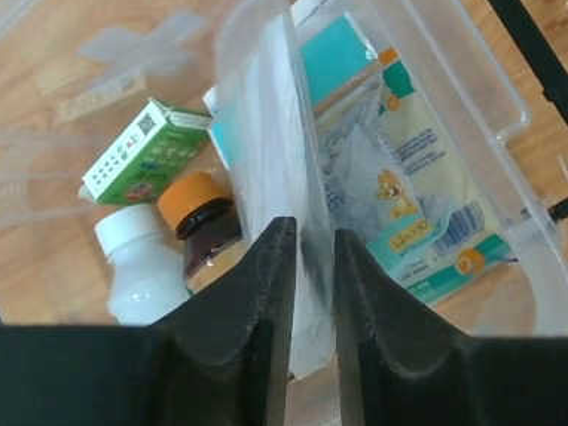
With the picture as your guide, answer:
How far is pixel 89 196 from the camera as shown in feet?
0.95

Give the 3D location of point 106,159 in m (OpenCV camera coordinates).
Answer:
(-0.084, -0.026, 0.280)

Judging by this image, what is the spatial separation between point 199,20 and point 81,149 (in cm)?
10.4

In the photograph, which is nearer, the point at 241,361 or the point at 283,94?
the point at 241,361

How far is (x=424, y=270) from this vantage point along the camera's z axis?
0.680ft

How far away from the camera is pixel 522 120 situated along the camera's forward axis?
0.12 metres

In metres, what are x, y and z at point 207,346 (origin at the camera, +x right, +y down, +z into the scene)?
(-0.009, 0.016, 0.074)

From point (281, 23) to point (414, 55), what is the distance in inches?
2.62

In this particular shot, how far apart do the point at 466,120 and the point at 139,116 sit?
18.5cm

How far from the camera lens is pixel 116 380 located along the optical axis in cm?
3.4

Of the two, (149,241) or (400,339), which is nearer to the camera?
(400,339)

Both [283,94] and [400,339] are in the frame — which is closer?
[400,339]

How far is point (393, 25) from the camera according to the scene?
124 mm

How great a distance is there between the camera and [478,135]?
120mm

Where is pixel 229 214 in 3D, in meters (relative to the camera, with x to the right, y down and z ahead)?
(-0.024, 0.000, 0.263)

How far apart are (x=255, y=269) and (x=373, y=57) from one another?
0.12m

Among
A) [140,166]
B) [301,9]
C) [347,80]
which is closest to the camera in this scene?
[347,80]

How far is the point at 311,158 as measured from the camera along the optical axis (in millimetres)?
170

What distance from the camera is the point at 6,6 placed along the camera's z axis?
0.18 m

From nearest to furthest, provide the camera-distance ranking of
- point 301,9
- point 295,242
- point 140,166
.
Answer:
1. point 295,242
2. point 301,9
3. point 140,166

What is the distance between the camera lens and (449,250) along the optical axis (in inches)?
8.05

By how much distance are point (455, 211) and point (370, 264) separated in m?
0.10
